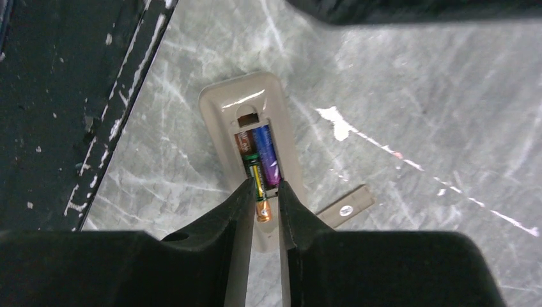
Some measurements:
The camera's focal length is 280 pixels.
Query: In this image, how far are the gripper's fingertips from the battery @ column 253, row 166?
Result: 25 mm
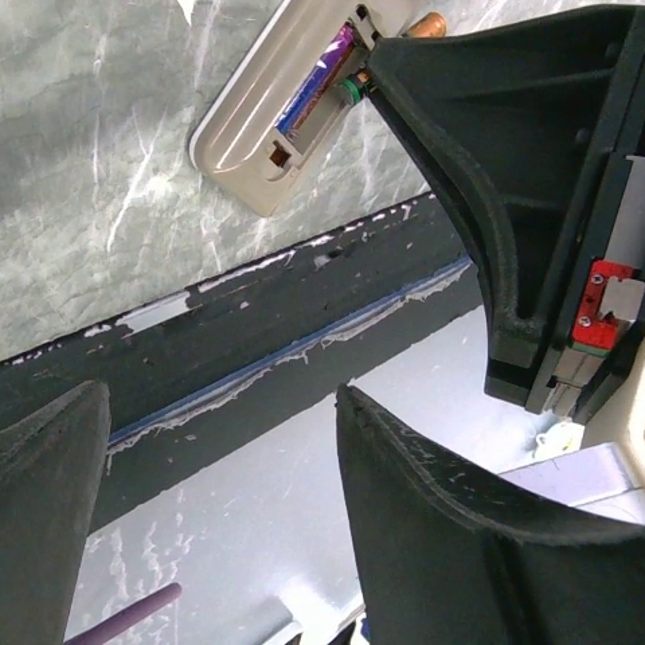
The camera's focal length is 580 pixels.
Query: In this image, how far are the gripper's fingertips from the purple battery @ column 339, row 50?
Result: 133 mm
